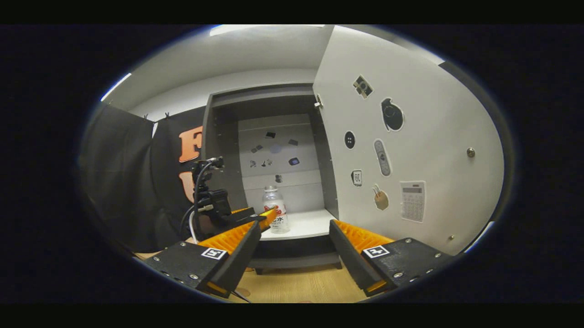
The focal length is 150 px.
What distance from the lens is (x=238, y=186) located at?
616mm

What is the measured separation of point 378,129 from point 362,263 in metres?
0.17

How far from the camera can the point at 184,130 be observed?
73.3 centimetres

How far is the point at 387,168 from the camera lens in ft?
0.49

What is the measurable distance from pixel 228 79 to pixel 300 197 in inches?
64.74

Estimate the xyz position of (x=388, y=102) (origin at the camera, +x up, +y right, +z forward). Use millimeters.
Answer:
(84, 108, 122)

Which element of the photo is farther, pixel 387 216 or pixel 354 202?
pixel 354 202

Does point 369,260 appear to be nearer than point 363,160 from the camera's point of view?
Yes

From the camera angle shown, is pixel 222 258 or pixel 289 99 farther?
pixel 289 99

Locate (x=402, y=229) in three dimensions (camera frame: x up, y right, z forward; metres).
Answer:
(-0.082, 0.127, 0.118)

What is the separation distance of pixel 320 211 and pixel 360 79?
0.61m

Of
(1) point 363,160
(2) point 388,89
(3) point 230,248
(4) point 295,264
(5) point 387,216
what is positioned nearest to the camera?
(3) point 230,248

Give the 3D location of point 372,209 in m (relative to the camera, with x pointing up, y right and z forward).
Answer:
(-0.074, 0.123, 0.193)

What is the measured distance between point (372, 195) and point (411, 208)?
8.6 cm

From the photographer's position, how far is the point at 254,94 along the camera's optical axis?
430 millimetres

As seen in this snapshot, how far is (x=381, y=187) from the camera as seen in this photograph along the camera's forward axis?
168mm

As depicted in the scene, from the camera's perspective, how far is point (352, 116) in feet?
0.71

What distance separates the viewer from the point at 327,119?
35.4cm

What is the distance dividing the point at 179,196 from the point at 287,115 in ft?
2.90

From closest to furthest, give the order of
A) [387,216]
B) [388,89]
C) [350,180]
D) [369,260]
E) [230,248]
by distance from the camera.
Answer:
[369,260], [230,248], [388,89], [387,216], [350,180]

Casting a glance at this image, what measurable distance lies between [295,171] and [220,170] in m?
0.35

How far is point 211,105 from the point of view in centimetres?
39.5

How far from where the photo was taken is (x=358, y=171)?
23.4 cm
